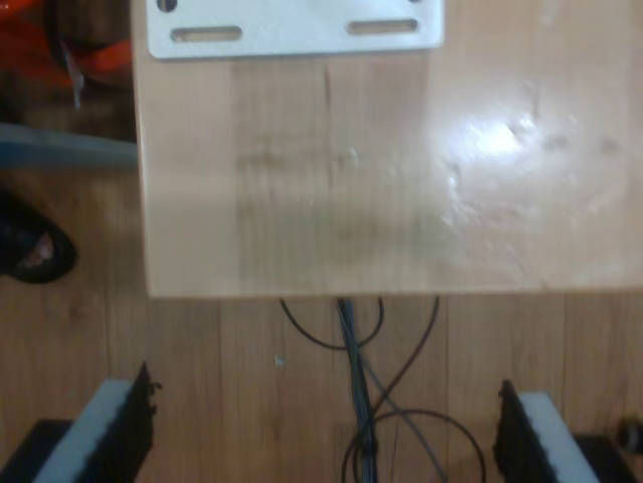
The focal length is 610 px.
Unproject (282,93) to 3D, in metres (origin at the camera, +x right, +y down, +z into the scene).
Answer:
(-0.020, -0.065, 0.272)

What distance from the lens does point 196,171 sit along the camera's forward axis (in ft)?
0.919

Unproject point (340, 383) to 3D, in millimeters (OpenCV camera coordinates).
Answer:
(17, 225, 953)

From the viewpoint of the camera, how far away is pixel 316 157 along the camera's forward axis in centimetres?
27.7

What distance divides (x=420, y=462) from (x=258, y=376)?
0.953ft

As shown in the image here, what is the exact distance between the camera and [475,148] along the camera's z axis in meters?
0.273

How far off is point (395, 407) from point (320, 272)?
28.86 inches

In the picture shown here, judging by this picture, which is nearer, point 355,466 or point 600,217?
point 600,217

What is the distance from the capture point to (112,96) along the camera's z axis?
0.852m

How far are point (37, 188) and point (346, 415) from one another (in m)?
0.575

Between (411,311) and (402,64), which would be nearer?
(402,64)

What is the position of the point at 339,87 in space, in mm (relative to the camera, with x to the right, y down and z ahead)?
(5, -67, 271)

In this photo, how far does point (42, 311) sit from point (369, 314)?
0.496m

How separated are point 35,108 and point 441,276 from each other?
30.17 inches

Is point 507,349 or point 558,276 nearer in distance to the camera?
point 558,276

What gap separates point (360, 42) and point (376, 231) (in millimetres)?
83

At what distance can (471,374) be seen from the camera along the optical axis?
3.143 feet

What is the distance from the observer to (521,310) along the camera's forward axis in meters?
0.944

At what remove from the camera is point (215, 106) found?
275 mm

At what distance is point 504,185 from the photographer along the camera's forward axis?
0.903 ft

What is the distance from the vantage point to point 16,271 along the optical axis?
868 millimetres
